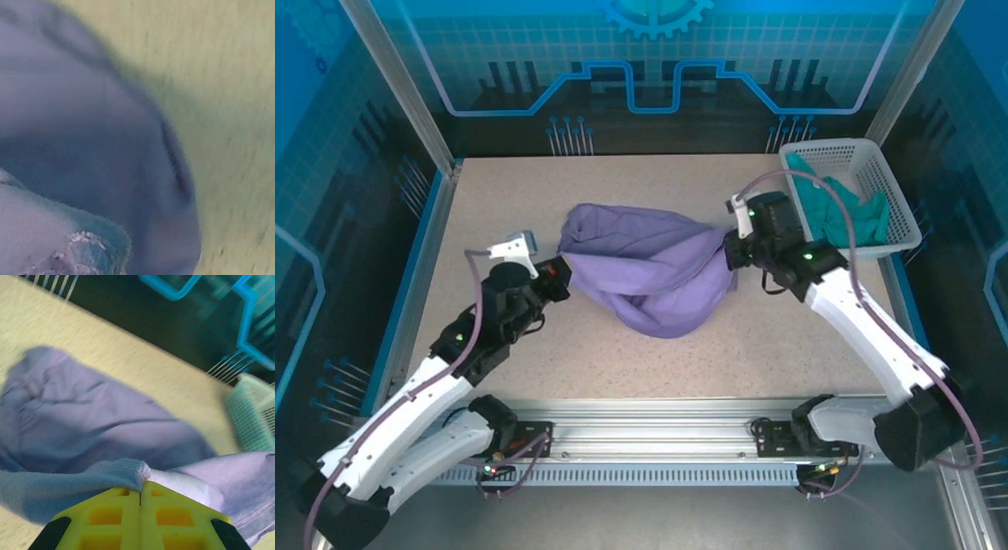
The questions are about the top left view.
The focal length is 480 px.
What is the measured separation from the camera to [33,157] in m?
0.32

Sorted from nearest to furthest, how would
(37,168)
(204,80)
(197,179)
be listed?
(37,168) → (197,179) → (204,80)

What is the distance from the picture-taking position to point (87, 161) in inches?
12.79

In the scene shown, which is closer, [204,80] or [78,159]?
[78,159]

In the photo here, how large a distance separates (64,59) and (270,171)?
0.17 metres

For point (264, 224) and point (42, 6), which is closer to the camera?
point (264, 224)

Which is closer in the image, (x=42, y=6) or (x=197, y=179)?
(x=197, y=179)

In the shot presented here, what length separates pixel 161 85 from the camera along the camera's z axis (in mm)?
372

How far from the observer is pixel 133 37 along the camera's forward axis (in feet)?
1.27

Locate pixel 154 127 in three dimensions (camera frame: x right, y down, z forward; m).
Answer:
(0.011, -0.007, 0.343)

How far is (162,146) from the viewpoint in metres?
0.34

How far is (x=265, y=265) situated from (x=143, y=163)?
0.10m

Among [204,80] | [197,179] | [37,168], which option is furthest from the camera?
[204,80]

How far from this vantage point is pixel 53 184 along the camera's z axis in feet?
1.03

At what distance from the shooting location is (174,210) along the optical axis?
1.063 feet

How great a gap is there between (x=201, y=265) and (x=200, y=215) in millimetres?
34

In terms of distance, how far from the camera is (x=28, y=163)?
12.51 inches

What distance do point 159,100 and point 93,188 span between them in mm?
90

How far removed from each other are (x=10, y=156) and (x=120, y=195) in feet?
0.26

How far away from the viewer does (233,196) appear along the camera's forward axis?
0.34m

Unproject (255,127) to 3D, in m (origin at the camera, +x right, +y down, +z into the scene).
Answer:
(0.085, -0.007, 0.366)

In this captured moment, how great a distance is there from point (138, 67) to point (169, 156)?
78 millimetres

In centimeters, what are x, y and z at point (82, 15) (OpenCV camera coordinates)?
(-4.5, -9.8, 39.0)
